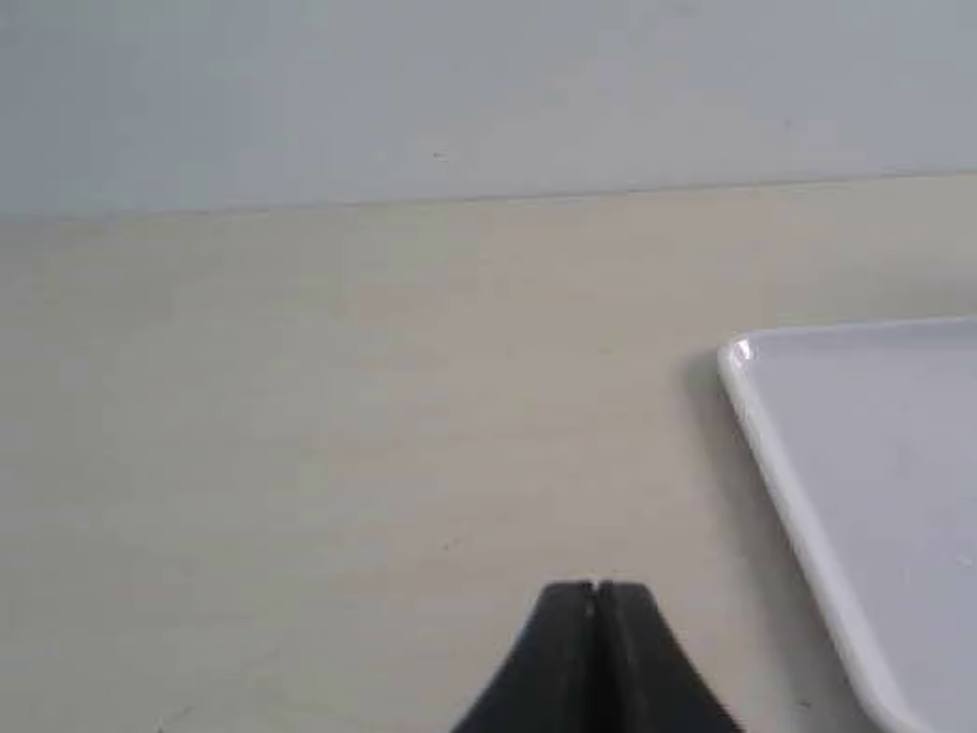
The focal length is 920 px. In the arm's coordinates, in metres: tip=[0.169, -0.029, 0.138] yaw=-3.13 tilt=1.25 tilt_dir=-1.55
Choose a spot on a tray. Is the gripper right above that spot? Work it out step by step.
Tray: pixel (972, 524)
Where the gripper would land: below the image
Error right in the image ≈ 0.143 m
Error up in the image ≈ 0.177 m
Image right, in the arm's axes = (cos(yaw), sin(yaw)) = (cos(-3.13), sin(-3.13)) = (-1.000, -0.012)
Image up, in the arm's axes = (-sin(yaw), cos(yaw)) = (0.012, -1.000)
Move = error right * image right + error up * image up = 0.143 * (-1.000, -0.012) + 0.177 * (0.012, -1.000) = (-0.141, -0.179) m
Target = tip + move = (0.169, -0.029) + (-0.141, -0.179) = (0.028, -0.208) m
Distance to move = sqrt((-0.141)^2 + (-0.179)^2) = 0.228 m
Lined up (within 0.02 m)? 0.228 >= 0.02, so no
